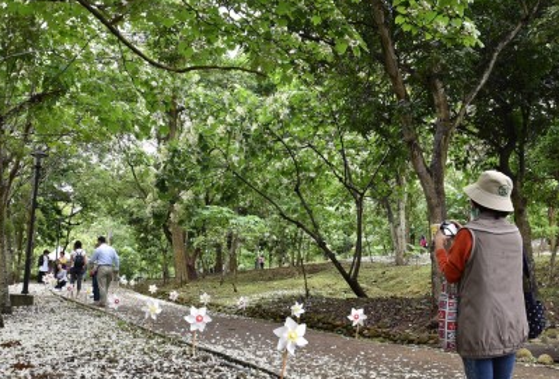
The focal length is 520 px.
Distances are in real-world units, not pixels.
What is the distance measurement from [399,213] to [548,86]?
10.2 meters

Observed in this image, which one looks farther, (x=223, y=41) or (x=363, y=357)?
(x=363, y=357)

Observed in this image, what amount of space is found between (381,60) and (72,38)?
18.2 ft

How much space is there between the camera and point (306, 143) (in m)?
11.9

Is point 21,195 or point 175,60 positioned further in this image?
point 21,195

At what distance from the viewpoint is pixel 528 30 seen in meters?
9.18

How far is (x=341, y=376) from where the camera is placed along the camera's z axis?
19.1 feet

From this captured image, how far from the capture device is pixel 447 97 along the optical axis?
9.98m

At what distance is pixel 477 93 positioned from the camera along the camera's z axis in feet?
30.8

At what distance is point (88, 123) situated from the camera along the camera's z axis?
30.4 feet

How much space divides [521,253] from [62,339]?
720cm

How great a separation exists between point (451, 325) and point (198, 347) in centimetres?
488

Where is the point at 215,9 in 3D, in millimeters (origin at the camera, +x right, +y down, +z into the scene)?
(-647, -1783, 5223)

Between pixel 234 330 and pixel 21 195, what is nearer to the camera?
pixel 234 330

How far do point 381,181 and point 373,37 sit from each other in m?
3.44

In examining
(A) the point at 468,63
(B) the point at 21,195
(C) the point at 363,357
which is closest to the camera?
(C) the point at 363,357

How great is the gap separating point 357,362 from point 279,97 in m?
6.56

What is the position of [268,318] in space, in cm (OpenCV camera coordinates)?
(-26, 286, 1136)

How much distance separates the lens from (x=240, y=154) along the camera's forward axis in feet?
37.6

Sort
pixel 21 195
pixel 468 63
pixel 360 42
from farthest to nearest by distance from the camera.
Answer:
1. pixel 21 195
2. pixel 468 63
3. pixel 360 42

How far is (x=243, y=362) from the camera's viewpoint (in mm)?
6166

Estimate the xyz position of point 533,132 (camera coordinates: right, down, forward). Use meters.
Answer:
(5.24, -1.17, 11.31)

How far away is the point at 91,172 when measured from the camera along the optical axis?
2304 cm
